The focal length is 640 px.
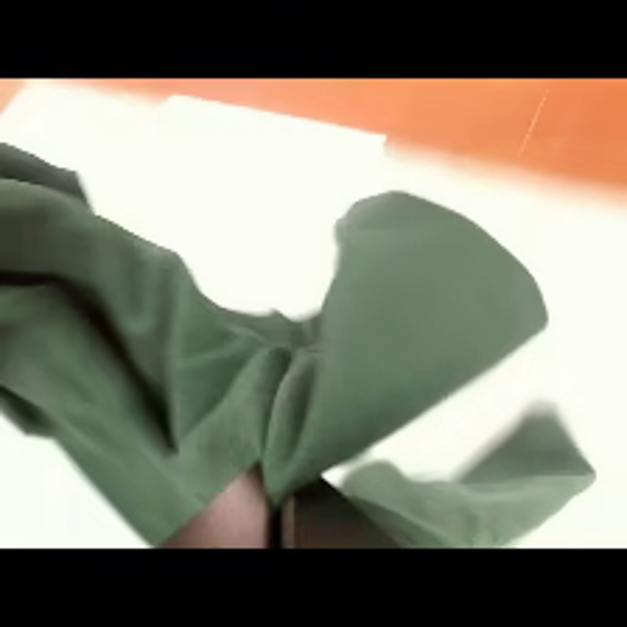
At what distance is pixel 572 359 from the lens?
554 millimetres

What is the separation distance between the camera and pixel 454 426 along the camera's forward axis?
0.561 meters

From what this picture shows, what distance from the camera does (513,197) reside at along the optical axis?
2.061ft

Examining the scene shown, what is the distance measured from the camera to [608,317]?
1.839 feet

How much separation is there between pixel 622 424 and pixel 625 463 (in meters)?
0.032

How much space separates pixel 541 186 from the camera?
2.052 feet

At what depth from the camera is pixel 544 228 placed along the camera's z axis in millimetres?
607

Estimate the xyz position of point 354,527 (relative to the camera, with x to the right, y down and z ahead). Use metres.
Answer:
(0.018, 0.040, 0.144)

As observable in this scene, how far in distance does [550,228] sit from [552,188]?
1.77 inches

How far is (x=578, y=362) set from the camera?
21.73 inches

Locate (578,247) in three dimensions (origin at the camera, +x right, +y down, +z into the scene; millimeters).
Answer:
(281, -93, 591)

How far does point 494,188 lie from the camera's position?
638mm

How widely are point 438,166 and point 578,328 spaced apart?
0.220 m

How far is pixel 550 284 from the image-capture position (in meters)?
0.585

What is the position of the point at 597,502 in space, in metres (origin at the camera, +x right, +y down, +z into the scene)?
(0.254, 0.121, 0.504)
